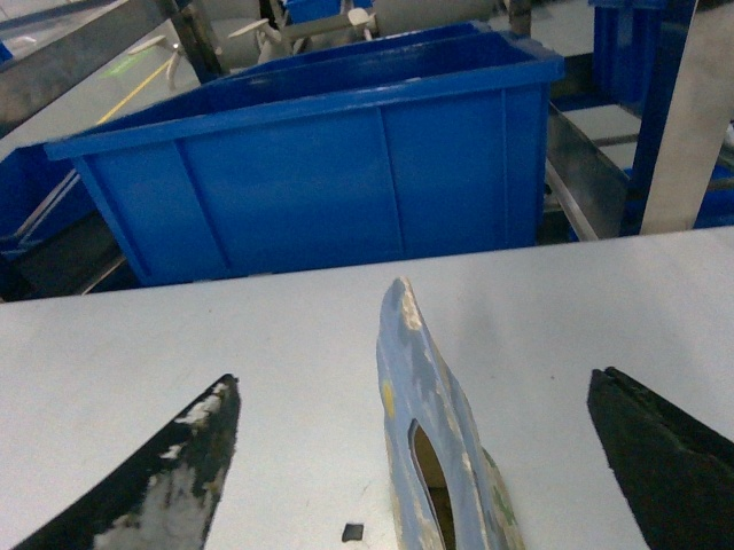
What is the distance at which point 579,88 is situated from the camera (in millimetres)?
946

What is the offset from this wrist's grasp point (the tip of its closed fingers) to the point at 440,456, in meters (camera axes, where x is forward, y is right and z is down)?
(0.018, 0.007, 0.022)

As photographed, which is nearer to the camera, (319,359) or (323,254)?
(319,359)

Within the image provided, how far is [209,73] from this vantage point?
3.326 ft

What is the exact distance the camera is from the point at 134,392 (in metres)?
0.349

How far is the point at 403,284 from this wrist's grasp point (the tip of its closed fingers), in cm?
5.0

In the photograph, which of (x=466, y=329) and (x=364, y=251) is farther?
(x=364, y=251)

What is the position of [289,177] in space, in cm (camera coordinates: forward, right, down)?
(42.3, -8.3, -9.8)

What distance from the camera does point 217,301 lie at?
0.402 meters

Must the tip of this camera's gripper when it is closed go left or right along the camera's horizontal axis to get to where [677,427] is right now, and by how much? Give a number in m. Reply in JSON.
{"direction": "right", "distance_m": 0.042}

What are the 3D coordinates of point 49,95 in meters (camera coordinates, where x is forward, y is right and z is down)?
(0.632, -0.457, -0.260)

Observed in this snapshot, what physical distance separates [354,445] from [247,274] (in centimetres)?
27.3

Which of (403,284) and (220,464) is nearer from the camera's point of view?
(220,464)

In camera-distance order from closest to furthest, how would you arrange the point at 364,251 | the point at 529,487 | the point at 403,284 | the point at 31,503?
the point at 403,284
the point at 529,487
the point at 31,503
the point at 364,251

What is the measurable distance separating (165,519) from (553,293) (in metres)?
0.313

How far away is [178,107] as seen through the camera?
644mm

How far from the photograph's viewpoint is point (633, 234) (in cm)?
38.4

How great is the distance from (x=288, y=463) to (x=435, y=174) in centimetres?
26.6

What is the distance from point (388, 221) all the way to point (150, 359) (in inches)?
9.39

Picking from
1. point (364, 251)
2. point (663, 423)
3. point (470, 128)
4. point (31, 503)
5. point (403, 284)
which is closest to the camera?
point (663, 423)

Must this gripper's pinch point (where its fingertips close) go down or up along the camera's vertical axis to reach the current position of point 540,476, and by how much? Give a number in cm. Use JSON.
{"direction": "down", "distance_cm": 7.9}

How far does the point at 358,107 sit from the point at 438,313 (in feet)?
0.585

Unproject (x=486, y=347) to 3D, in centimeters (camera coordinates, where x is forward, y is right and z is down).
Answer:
(31.4, 7.3, 4.4)

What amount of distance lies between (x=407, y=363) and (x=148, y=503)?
0.260 feet

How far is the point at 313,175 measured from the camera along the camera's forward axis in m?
0.419

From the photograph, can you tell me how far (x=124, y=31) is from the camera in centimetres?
78.9

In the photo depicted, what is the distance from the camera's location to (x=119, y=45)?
77.9 centimetres
